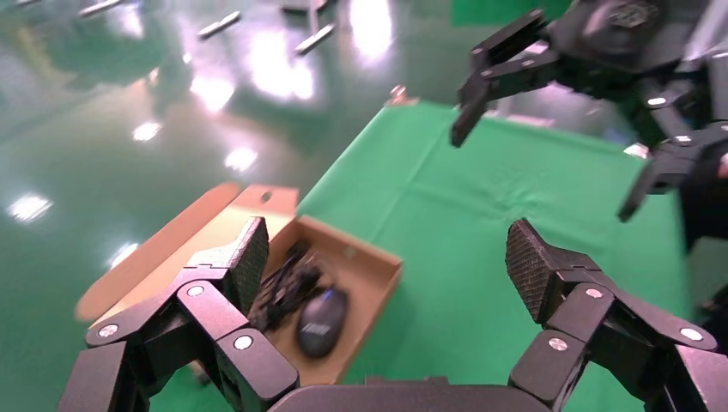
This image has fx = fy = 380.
Query: How far should the jaws open to grab the mouse at (321, 319), in cm? Round it. Spell it out.
Result: six centimetres
Query: From this vantage point, how far off is the mouse at (321, 319), in cm? Round it. Spell it out.
Result: forty-eight centimetres
Query: Check the length of the mouse at (321, 319). (in cm) Round it. Spell it out.
Result: nine centimetres
Query: I want to know how far the box at (378, 266) is from the camera. (in cm) Round it. Spell it out.
Result: fifty-five centimetres
